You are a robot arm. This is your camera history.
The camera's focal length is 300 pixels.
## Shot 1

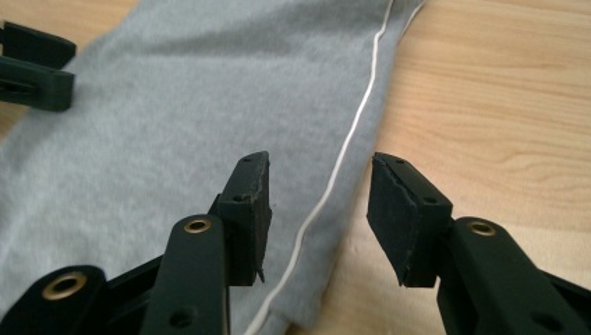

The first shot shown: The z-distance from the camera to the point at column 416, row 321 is 11.7 cm.
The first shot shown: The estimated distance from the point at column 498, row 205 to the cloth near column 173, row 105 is 18.1 cm.
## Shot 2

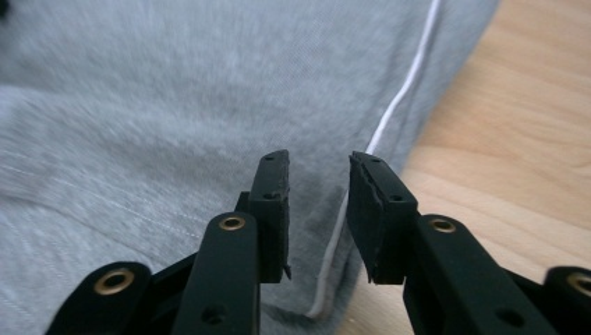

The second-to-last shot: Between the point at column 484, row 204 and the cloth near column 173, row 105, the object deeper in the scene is the cloth near column 173, row 105.
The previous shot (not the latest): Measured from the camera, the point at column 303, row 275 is 12.9 cm away.
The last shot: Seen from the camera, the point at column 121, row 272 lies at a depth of 6.0 cm.
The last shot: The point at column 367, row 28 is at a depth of 16.6 cm.
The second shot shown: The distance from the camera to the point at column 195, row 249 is 10.0 cm.
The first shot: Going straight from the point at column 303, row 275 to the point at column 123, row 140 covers 12.5 cm.
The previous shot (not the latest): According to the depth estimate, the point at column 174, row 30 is 21.6 cm from the camera.
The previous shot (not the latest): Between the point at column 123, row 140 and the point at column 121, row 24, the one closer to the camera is the point at column 123, row 140.
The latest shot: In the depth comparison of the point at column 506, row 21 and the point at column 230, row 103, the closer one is the point at column 230, row 103.
